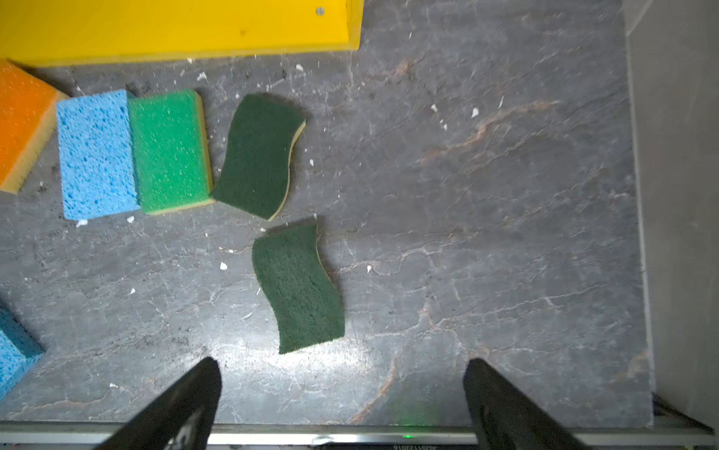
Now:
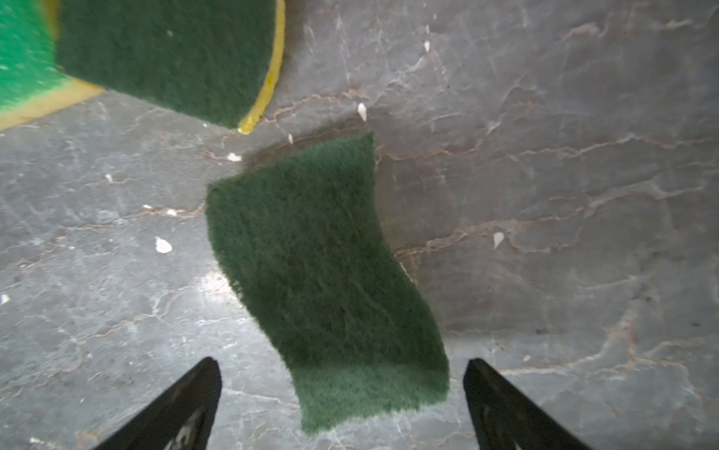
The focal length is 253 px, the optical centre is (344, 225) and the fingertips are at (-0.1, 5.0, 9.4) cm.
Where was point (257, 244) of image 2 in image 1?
[270, 261]
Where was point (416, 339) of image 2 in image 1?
[330, 305]
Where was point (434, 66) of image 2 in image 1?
[341, 202]
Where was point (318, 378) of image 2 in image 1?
[289, 323]
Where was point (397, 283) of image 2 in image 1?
[323, 278]
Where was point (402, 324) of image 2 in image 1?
[324, 297]
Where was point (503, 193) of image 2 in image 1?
[369, 250]
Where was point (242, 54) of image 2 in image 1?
[274, 197]
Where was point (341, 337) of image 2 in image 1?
[300, 303]
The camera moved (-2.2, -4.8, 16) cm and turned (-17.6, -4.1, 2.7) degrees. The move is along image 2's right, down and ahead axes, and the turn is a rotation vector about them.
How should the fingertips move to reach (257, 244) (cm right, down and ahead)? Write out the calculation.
In image 1: (270, 261)
Lens distortion: small, but non-square pixels can throw off triangulation
Estimated depth ≈ 9.7 cm
Right of the camera = (x - centre x) * depth / focal length = (257 - 344) * 9.7 / 253 = -3.3 cm
Down from the camera = (y - centre y) * depth / focal length = (244 - 225) * 9.7 / 253 = 0.7 cm
From the fingertips = (right, down, depth) - fingertips = (-3.3, 0.7, 9.7) - (-0.1, 5.0, 9.4) = (-3.2, -4.3, 0.3) cm
Between the fingers? no
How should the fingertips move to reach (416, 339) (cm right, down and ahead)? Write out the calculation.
In image 1: (330, 305)
Lens distortion: small
Corrected for the turn = (330, 305) rotated by (17.6, 4.1, -2.7) degrees = (350, 225)
Disparity in y = 225 - 339 = -114 px
Pixels from centre = 225 - 225 = 0 px
Depth = (focal length * move down - pixels from centre * move ahead) / disparity = (253 * (-4.8) - 0 * 16) / (-114) = (-1214.4 - 0) / (-114) = -1214.4 / (-114) = 10.7 cm
Right of the camera ≈ 3.0 cm
Down from the camera ≈ 4.5 cm
From the fingertips = (right, down, depth) - fingertips = (3.0, 4.5, 10.7) - (-0.1, 5.0, 9.4) = (3.1, -0.5, 1.3) cm
Between the fingers? maybe
